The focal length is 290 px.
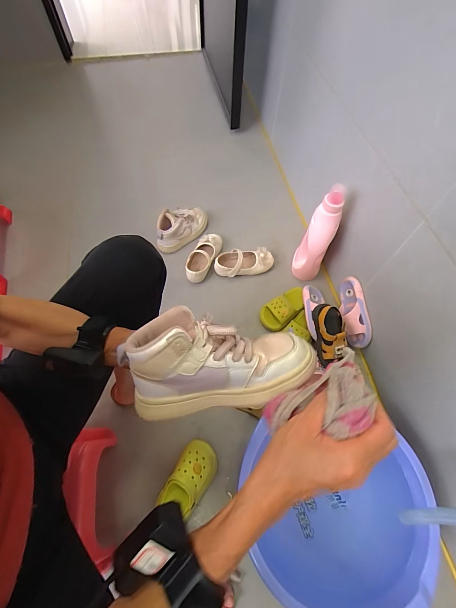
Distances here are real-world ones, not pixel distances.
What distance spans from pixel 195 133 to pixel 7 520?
1.346 m

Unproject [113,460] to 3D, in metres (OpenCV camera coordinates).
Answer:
(-0.260, 0.357, 0.659)

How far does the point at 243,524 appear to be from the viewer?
0.771 feet

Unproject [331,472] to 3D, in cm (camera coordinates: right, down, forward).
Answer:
(7.9, 12.9, 22.2)

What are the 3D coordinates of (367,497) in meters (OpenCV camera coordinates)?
(0.297, 0.410, 0.615)

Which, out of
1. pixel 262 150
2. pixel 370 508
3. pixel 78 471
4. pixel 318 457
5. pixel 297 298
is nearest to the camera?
pixel 318 457

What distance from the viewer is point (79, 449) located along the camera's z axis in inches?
22.50

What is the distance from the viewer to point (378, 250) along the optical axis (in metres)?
0.670

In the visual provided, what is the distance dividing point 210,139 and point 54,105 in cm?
84.4

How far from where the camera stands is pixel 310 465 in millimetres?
229

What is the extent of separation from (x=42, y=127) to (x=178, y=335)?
5.410ft

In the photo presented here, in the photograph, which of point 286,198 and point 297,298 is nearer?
point 297,298

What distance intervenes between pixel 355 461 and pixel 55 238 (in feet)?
3.902

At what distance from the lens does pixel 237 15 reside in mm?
774

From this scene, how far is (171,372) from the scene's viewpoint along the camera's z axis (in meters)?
0.281

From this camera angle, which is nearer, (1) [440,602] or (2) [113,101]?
(1) [440,602]

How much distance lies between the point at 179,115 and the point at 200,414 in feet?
4.009

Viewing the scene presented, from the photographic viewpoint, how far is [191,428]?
2.312ft

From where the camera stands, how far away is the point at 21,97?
141.6 cm

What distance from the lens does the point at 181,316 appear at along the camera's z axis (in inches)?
12.29

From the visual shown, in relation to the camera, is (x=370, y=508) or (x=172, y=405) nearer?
(x=172, y=405)

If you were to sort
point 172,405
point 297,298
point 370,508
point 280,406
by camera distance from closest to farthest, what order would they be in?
point 280,406, point 172,405, point 370,508, point 297,298

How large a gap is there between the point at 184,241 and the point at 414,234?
626 mm
